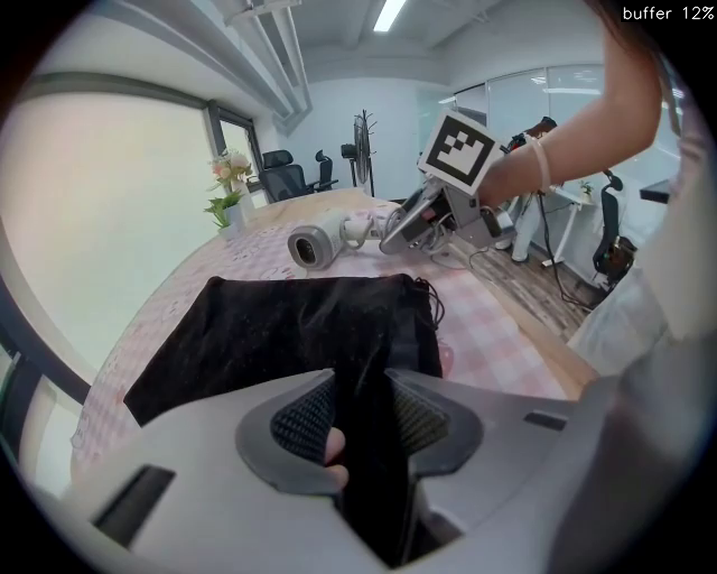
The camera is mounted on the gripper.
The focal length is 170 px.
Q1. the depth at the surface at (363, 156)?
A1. That's 1669 millimetres.

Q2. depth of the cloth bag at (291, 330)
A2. 162 millimetres.

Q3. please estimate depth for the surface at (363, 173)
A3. Roughly 1801 millimetres from the viewpoint.

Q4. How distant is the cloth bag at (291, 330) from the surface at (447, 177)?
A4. ~217 millimetres

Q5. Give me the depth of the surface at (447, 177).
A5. Close to 137 millimetres.

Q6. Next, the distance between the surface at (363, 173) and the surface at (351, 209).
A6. Just about 1673 millimetres.

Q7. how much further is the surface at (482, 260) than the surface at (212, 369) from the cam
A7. Approximately 1384 millimetres.

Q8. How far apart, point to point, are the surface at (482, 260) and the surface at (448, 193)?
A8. They're about 1814 millimetres apart.

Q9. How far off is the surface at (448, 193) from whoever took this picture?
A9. The surface at (448, 193) sits about 154 millimetres away.

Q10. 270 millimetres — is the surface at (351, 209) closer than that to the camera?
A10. No.

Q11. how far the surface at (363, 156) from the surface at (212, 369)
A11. That's roughly 2232 millimetres.

